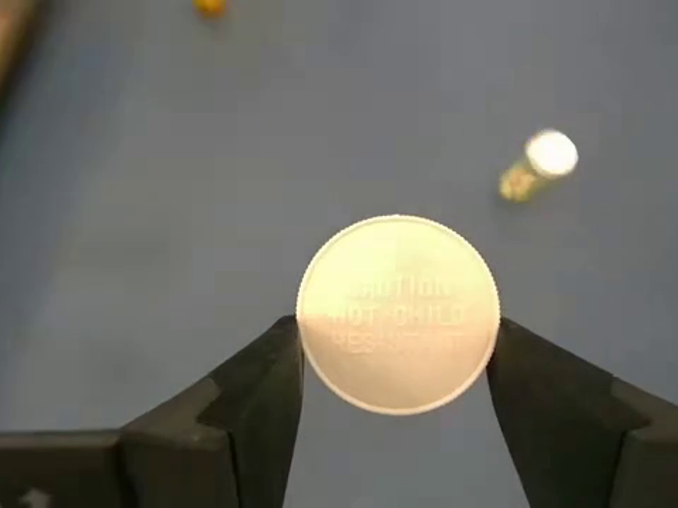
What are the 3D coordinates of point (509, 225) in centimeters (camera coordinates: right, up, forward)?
(11.8, 2.0, 31.3)

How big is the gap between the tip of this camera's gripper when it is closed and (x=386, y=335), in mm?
12

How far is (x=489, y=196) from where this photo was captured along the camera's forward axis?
31.6 cm

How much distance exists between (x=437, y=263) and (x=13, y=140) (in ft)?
1.074

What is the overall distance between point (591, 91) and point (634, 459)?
352 millimetres

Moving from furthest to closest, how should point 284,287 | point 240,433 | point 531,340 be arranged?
point 284,287, point 531,340, point 240,433

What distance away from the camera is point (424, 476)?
27.8cm

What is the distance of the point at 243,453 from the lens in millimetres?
64

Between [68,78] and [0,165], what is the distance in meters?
0.074

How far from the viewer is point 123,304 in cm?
29.2

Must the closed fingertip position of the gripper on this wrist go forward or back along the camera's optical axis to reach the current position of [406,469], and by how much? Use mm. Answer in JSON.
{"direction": "forward", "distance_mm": 170}

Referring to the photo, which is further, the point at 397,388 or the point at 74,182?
the point at 74,182

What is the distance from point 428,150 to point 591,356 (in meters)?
0.177

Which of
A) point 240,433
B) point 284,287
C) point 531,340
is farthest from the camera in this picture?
point 284,287

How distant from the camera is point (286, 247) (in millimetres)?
304

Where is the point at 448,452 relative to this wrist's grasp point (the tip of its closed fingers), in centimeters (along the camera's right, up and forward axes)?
(5.5, -10.4, 17.3)

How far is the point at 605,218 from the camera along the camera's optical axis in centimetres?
31.7

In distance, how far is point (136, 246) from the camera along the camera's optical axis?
30.0 cm

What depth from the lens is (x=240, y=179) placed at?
311 millimetres

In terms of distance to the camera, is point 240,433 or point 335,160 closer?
point 240,433

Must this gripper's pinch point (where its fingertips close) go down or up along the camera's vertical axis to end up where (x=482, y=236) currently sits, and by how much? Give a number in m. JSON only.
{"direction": "up", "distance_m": 0.032}

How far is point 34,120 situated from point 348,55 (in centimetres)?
22.0

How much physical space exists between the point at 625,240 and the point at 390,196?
0.169m

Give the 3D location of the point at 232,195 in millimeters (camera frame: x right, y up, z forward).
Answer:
(-71, 39, 309)

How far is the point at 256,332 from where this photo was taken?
292 millimetres

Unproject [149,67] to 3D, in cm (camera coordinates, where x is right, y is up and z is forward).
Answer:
(-13.3, 13.1, 32.5)
